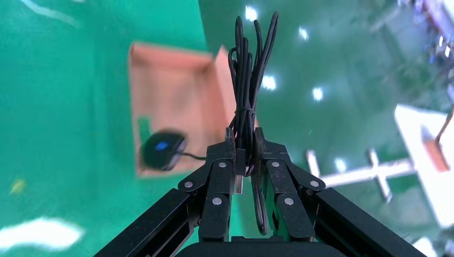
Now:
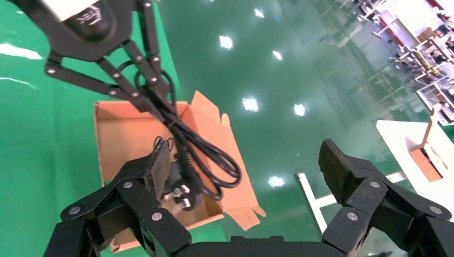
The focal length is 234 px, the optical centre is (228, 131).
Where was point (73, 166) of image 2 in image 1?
[108, 100]
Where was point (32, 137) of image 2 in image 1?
[75, 69]
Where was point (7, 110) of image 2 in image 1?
[55, 41]
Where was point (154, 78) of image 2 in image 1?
moved
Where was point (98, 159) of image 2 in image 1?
[130, 97]
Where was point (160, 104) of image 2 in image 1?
moved
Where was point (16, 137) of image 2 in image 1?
[62, 66]
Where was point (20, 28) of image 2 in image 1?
out of view
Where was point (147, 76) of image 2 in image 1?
moved
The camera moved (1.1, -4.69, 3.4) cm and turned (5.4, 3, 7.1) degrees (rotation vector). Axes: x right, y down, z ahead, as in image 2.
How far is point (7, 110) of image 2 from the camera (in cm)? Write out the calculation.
Match in image 1: (55, 41)
Lens distortion: small
With the camera's turn undone = (55, 41) rotated by (-5.4, -3, -7.1) degrees = (32, 85)
Parallax in x = 32 - 7 = 25 px
Pixels from centre = 32 - 228 = -196 px
Depth = (focal length * move right - pixels from centre * move ahead) / parallax = (234 * 1.1 - (-196) * 3.4) / 25 = (257.4 - (-666.4)) / 25 = 923.8 / 25 = 37.0 cm
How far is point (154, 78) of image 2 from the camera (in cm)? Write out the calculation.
Match in image 1: it moved, so can't triangulate
Estimated depth ≈ 23.5 cm
